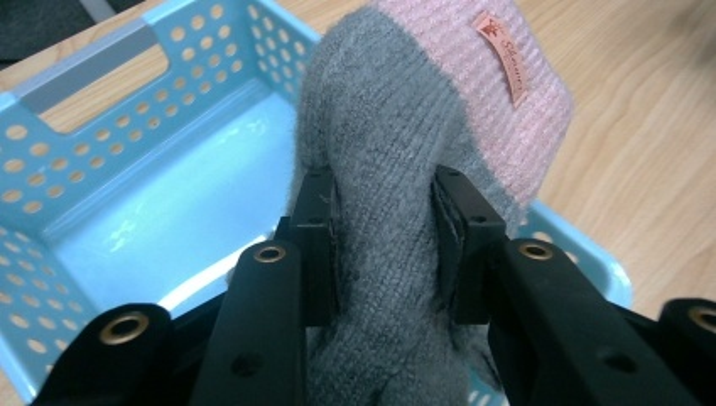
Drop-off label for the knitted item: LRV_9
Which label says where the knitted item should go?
The knitted item should go to LRV_9.
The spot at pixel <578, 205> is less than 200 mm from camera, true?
No
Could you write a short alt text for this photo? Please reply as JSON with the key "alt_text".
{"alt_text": "A black gripper holding a grey and pink knitted item above a light blue plastic basket on a wood-grain surface"}
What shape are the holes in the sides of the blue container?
The holes are round.
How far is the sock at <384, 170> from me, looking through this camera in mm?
98 mm
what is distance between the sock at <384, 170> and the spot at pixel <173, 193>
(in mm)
216 mm
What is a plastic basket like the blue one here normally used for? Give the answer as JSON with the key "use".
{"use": "storing and carrying small items"}
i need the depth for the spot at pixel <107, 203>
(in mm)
256 mm
